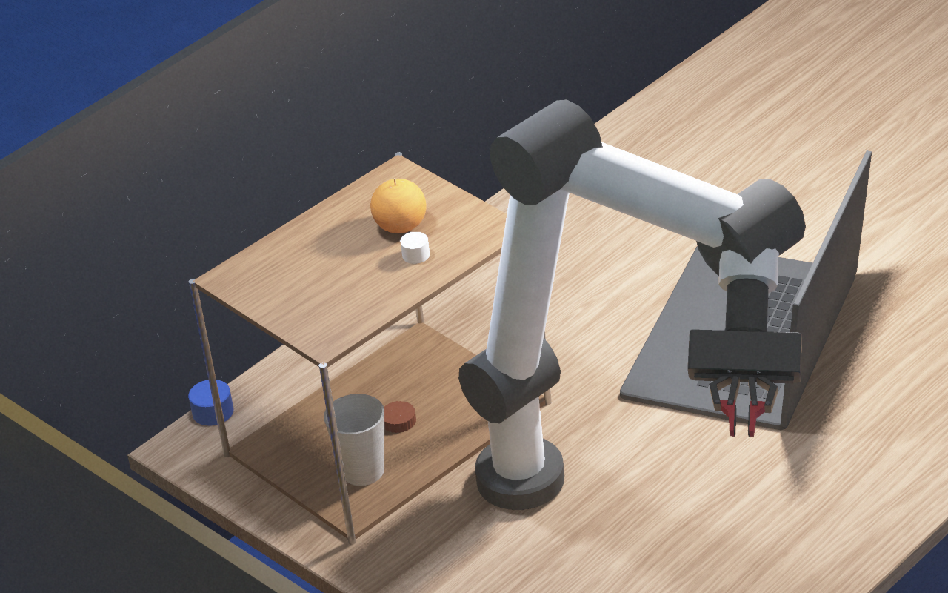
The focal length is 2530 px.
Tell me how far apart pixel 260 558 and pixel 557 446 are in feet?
3.02

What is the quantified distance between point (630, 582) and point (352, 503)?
40.1 centimetres

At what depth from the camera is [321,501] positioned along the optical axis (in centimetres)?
337.6

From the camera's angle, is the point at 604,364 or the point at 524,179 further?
the point at 604,364

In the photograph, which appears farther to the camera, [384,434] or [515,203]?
[384,434]

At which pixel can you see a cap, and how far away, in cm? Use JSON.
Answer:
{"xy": [399, 416], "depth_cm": 347.1}

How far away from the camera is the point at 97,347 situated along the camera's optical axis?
12.528 feet

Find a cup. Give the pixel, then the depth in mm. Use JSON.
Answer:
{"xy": [360, 436], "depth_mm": 3324}

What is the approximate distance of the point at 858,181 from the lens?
11.382 feet

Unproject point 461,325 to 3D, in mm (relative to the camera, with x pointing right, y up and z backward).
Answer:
(-18, -42, -3652)

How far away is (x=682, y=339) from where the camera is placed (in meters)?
3.56

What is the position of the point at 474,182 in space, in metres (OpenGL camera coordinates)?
(0.001, 0.196, -4.358)

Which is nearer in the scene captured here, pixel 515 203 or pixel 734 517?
pixel 515 203

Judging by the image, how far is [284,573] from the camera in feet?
13.65

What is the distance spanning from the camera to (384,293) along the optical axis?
323.3 cm

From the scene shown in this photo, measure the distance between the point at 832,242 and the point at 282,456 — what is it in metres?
0.80

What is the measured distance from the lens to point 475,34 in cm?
420.3

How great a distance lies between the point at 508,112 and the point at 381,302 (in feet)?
3.91

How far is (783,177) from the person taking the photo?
386.3 cm
